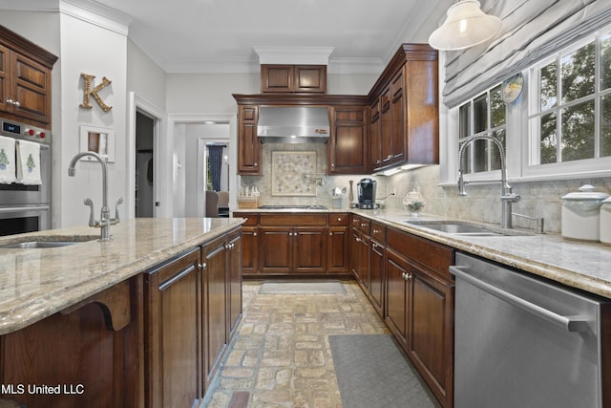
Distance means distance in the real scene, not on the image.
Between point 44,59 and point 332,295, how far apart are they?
366cm

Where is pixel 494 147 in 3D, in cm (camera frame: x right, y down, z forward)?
(132, -39, 218)

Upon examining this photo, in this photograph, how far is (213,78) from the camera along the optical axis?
4.54 metres

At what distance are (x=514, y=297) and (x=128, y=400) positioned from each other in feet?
3.84

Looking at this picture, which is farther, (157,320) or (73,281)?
(157,320)

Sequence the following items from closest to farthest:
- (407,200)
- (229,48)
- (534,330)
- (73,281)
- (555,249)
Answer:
(73,281) → (534,330) → (555,249) → (407,200) → (229,48)

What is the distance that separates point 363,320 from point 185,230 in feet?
5.70

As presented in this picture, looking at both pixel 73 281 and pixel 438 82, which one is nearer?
pixel 73 281

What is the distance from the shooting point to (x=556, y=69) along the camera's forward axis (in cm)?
167

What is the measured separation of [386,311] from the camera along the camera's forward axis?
7.86 feet

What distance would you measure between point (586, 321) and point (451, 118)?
2269 mm

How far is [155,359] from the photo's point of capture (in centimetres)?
98

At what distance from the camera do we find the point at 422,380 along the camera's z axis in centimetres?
179

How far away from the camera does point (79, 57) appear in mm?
3205

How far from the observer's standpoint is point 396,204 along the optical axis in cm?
391

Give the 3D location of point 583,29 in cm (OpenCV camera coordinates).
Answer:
(116, -73, 130)

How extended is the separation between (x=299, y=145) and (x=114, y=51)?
96.5 inches

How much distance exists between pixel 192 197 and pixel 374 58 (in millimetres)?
4696

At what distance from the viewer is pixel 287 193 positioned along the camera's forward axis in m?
4.55

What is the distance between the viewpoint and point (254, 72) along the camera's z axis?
4523 mm

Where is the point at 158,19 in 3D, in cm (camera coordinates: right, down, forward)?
(-165, -206, 348)

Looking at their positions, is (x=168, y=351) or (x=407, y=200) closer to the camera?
(x=168, y=351)

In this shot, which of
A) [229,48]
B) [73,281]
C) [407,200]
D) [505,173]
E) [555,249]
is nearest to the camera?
[73,281]
